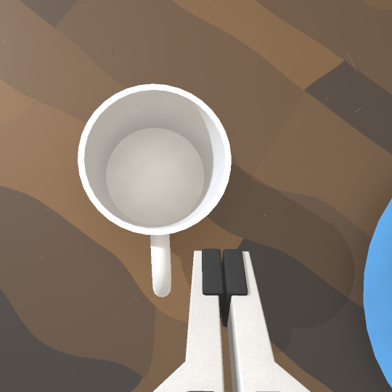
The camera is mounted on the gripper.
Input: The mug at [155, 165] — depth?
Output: It's 9.3 inches away.
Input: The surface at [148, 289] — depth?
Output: It's 9.2 inches away.
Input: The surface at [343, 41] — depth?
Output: It's 10.4 inches away.
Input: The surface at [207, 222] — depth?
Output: It's 9.5 inches away.
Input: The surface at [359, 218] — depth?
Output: It's 10.1 inches away.
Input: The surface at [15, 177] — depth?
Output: It's 9.0 inches away.
